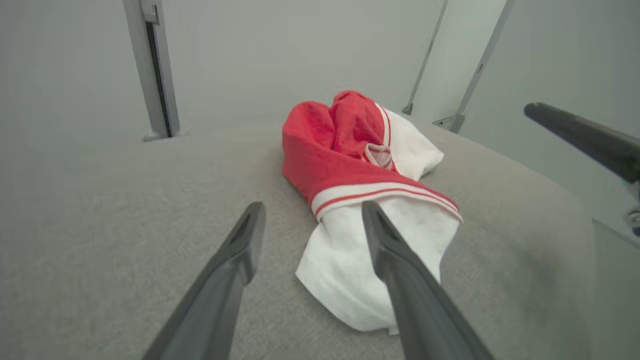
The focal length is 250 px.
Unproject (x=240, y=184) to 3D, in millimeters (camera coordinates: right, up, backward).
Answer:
(-83, 6, -255)

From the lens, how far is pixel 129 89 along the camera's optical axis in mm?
506

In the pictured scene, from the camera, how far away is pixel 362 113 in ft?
0.884

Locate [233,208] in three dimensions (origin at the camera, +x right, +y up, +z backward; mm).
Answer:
(-79, -17, -224)

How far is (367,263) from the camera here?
6.45 inches

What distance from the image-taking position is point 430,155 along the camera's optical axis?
1.068 ft

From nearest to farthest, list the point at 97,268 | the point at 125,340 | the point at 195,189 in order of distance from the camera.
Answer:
the point at 125,340, the point at 97,268, the point at 195,189

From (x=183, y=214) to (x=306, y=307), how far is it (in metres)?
0.131

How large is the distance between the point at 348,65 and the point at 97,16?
2.140 feet

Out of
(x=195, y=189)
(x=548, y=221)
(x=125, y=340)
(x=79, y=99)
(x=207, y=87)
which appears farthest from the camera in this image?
(x=207, y=87)

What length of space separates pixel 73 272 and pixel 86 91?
0.492m

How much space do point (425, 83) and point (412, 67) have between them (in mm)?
175

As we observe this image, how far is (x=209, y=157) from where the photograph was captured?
0.292 meters

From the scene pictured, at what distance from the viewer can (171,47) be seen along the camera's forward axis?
1.656 feet

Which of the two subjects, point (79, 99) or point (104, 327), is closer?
point (104, 327)

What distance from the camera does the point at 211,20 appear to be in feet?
1.707

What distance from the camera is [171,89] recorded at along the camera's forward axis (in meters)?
0.549

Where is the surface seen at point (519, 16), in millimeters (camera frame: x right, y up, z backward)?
(632, 551, -734)

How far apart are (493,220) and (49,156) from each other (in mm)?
788

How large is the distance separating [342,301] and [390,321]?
34 mm

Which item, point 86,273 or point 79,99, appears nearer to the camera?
point 86,273

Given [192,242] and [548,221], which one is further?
[548,221]

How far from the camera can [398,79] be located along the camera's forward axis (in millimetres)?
1025
